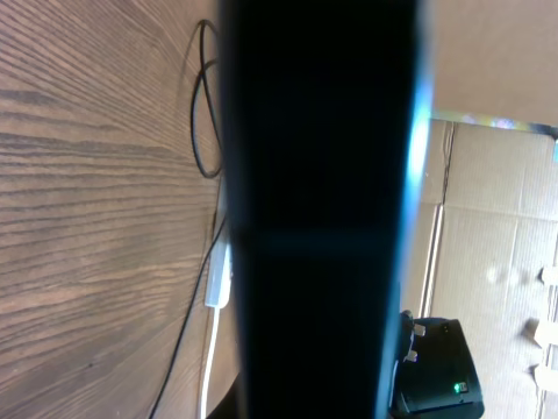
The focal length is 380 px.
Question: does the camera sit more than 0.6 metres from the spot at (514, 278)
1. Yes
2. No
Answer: 1

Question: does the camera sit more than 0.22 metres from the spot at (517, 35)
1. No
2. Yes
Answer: 2

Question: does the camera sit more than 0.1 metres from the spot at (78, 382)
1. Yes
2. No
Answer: 1

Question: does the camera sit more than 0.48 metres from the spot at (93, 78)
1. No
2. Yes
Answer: 1

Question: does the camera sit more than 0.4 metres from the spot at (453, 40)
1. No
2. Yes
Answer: 2

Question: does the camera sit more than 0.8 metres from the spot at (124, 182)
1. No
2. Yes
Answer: 1

